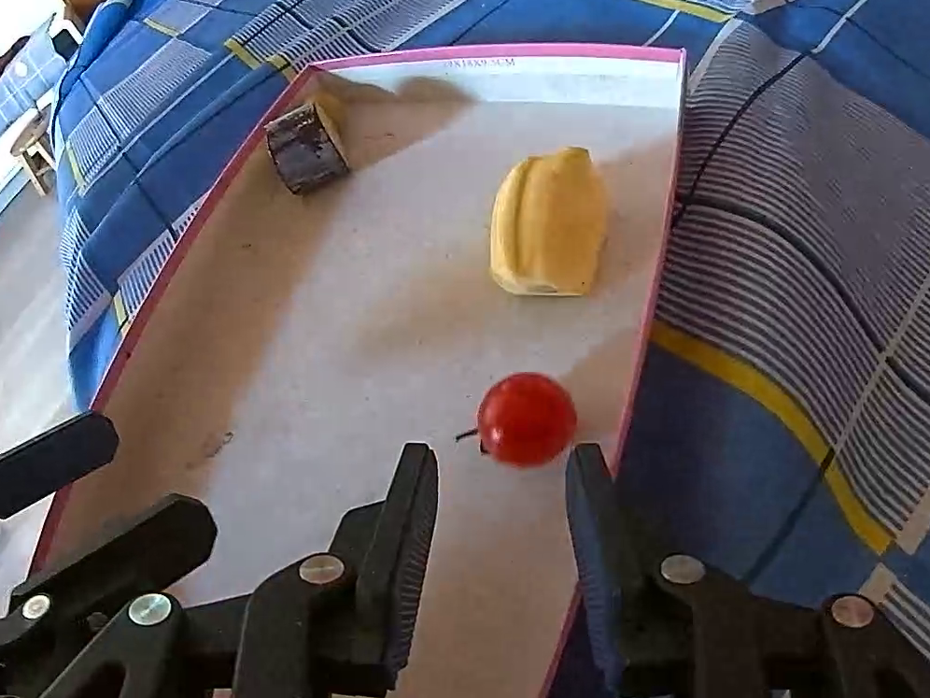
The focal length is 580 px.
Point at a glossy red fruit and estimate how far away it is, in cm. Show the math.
Pixel: (525, 420)
Edges: (477, 419), (575, 419)
Apparent span = 575 - 477 = 98 px
Real span ~ 2.7 cm
Distance = focal length * real span / apparent span = 580 * 2.7 / 98 = 16.0 cm
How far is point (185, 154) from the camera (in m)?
0.28
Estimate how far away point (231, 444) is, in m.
0.19
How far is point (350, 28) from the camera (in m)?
0.32
